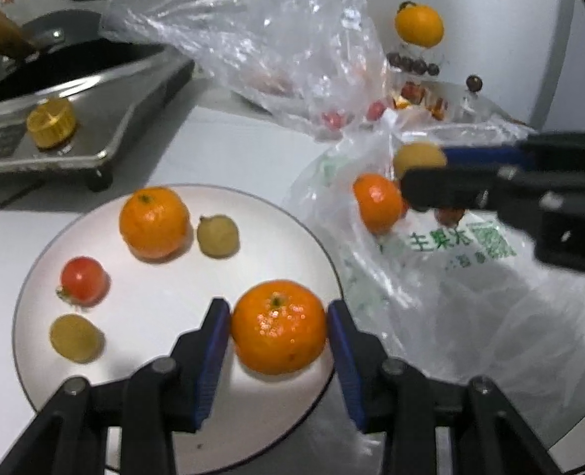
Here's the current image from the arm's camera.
Operator: What depth would a depth sensor at the camera report for the red tomato at 84,279? Answer in cm. Just the number.
Robot: 13.8
Operator: Answer this for the image: the white plate at 158,304 closer to the camera than the surface at 158,91?
Robot: Yes.
Operator: How far back from the lens is the surface at 211,368? Answer in cm. Just the number.
Robot: 8.5
